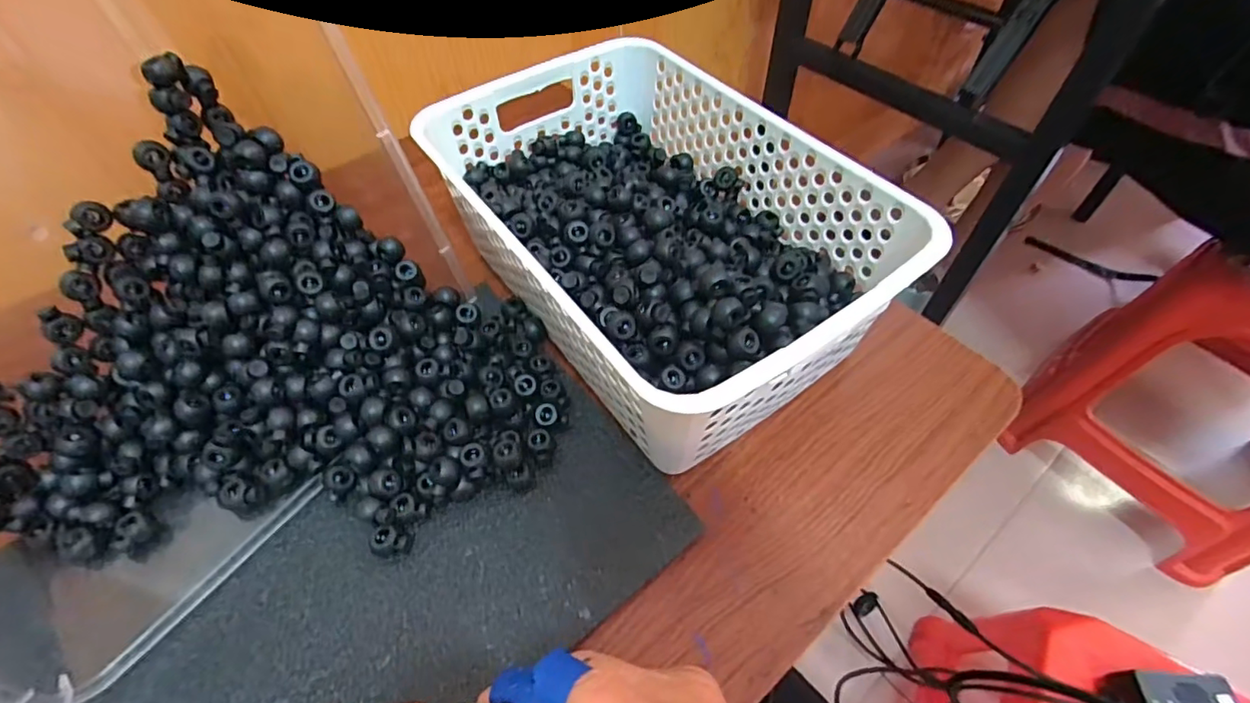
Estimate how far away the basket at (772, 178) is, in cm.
37.3
